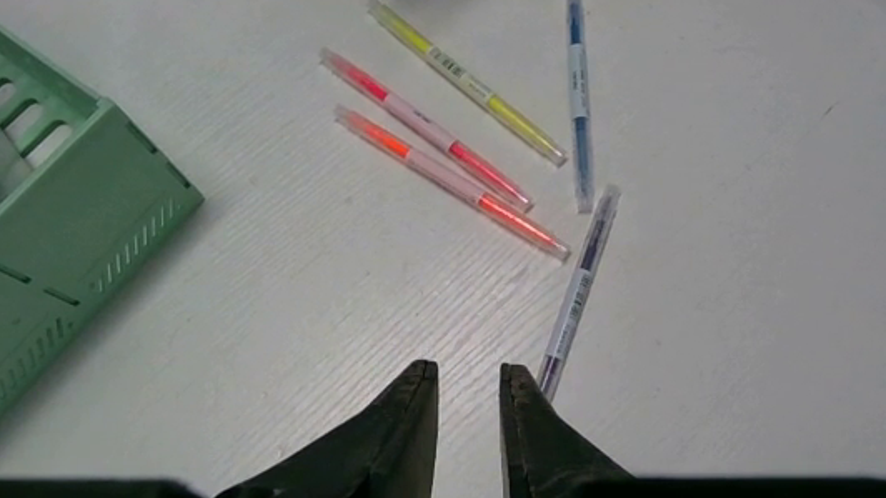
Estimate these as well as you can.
Prompt: Suppose the blue pen seen at (575, 14) is centered in the frame; which way should the camera turn to center the pink-red pen seen at (357, 77) instead, left or right?
Response: left

Prompt: A tight bounding box around the pink-red pen seen at (357, 77) must grow to also include the blue pen seen at (575, 14). Which side edge has to be pushed outward, the left or right one?
Response: right

